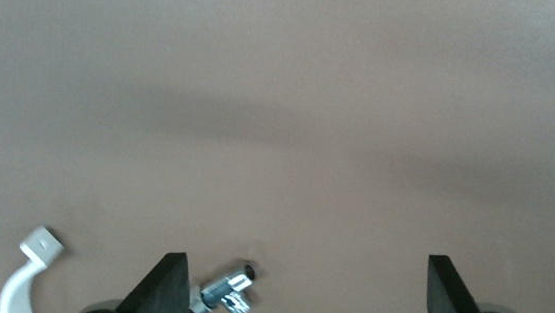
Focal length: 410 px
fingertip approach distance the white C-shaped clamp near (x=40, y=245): 173 mm
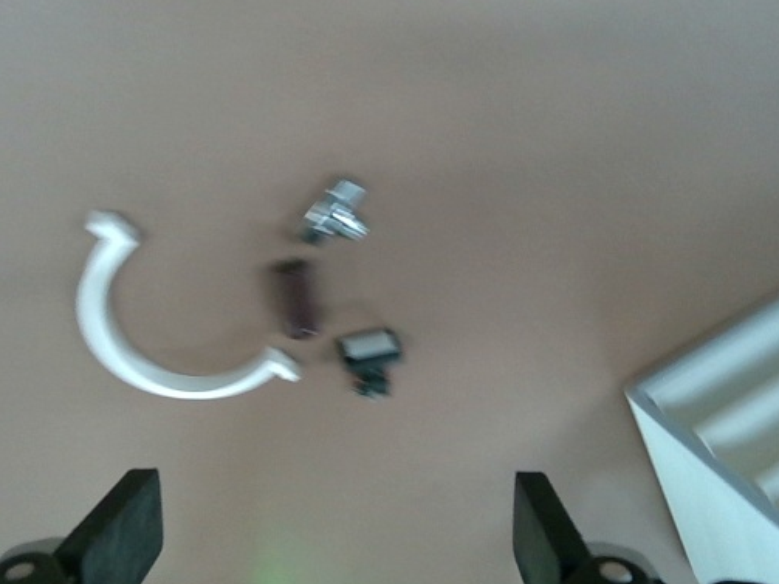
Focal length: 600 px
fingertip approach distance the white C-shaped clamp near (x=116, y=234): 272 mm
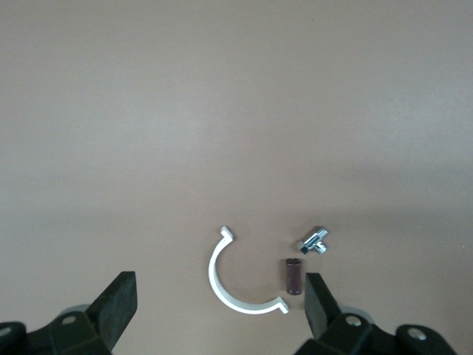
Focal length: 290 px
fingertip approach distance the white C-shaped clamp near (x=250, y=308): 372 mm
